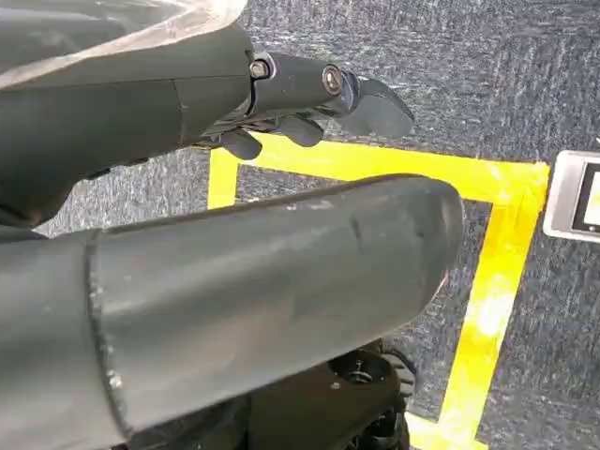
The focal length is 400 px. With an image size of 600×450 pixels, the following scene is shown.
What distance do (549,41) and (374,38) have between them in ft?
0.803

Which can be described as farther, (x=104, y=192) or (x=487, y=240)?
(x=104, y=192)

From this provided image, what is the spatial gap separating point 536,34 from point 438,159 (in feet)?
0.691

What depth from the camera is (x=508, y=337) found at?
62.0 cm

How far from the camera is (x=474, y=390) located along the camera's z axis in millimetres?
658

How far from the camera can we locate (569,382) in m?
0.598

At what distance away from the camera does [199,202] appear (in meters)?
0.808

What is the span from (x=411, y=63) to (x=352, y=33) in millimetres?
106

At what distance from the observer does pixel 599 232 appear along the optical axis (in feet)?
1.784

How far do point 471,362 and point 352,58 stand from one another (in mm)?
533

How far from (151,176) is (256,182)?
0.246 meters

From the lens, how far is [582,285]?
0.566 meters

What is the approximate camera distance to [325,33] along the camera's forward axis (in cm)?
65.0

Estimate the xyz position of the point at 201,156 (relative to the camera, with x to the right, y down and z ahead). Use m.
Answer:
(-0.193, -0.135, 0.791)

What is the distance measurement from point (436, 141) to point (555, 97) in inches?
6.56

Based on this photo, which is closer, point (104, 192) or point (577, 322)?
point (577, 322)

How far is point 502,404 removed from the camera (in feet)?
2.113

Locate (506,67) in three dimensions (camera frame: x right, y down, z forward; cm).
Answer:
(29.3, -22.4, 55.9)

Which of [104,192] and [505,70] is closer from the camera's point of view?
[505,70]

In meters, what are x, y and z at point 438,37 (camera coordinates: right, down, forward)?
(0.205, -0.277, 0.587)

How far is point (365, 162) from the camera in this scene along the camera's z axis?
2.174 ft
